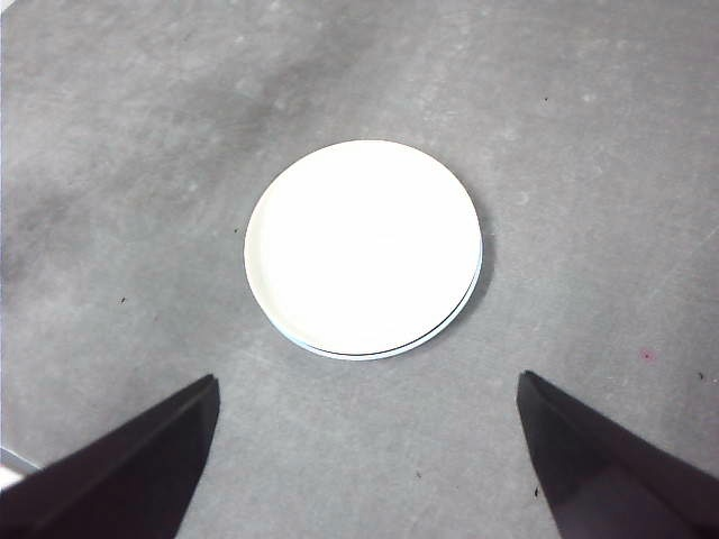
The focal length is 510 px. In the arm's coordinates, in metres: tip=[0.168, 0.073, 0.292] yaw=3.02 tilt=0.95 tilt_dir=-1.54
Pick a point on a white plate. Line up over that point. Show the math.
White plate: at (363, 240)
Where the gripper would land: (449, 519)
Offset right in the image ≈ -0.059 m
Offset up in the image ≈ 0.228 m
Image right, in the arm's axes = (cos(yaw), sin(yaw)) = (cos(3.02), sin(3.02)) = (-0.993, 0.121)
Image up, in the arm's axes = (-sin(yaw), cos(yaw)) = (-0.121, -0.993)
Move = offset right × image right + offset up × image up = -0.059 × (-0.993, 0.121) + 0.228 × (-0.121, -0.993) = (0.031, -0.234) m
Goal = tip + move = (0.168, 0.073) + (0.031, -0.234) = (0.199, -0.161) m
Distance to move = √(0.031² + (-0.234)²) = 0.236 m
Lined up before moving (within 0.02 m)? 0.236 ≥ 0.02, so no
